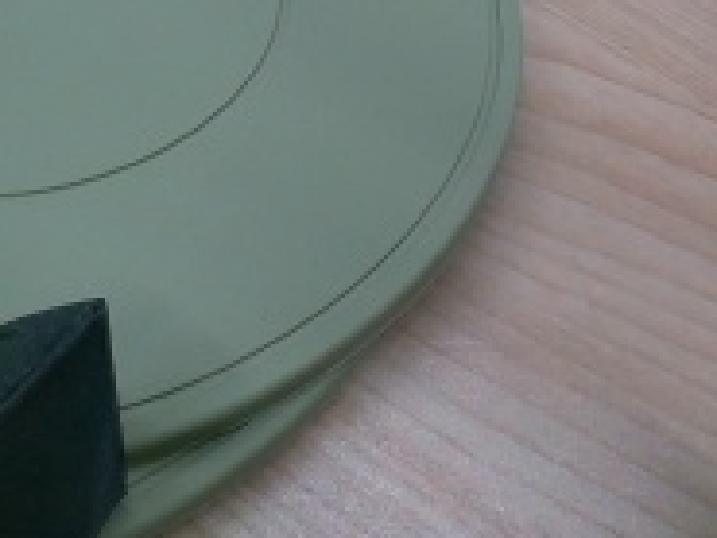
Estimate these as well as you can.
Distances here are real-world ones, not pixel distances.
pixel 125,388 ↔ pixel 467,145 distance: 56mm.
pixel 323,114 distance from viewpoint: 116mm.
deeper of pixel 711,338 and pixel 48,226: Pixel 711,338.
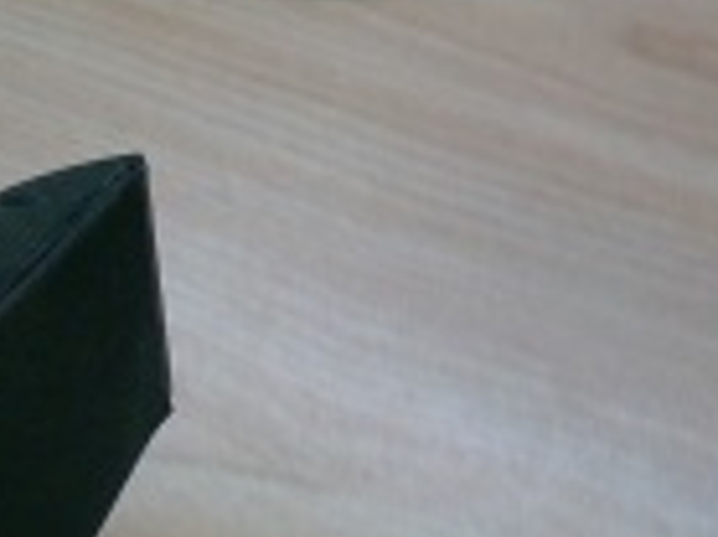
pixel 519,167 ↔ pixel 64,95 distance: 95mm.
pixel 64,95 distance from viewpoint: 232mm.
